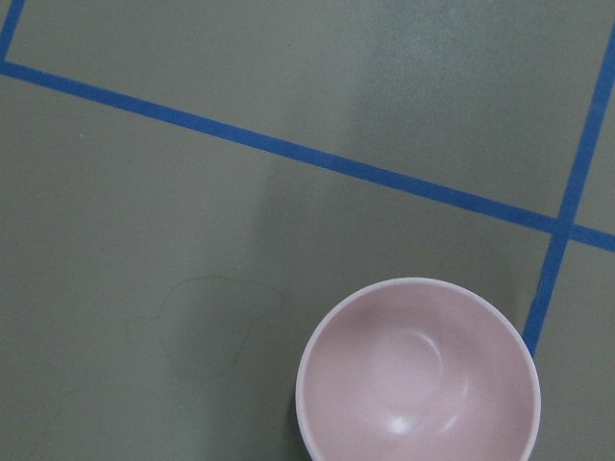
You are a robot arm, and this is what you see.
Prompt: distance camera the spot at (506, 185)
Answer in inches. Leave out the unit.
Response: 11.0

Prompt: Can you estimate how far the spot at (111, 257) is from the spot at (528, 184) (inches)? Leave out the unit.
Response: 10.8

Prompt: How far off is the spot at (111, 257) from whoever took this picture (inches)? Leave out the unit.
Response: 11.8

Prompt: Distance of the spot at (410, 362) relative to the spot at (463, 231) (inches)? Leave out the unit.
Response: 3.5

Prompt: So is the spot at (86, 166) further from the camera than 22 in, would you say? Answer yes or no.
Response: No.

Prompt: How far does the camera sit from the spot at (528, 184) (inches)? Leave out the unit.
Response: 10.9

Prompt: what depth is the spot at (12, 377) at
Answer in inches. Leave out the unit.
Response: 11.8

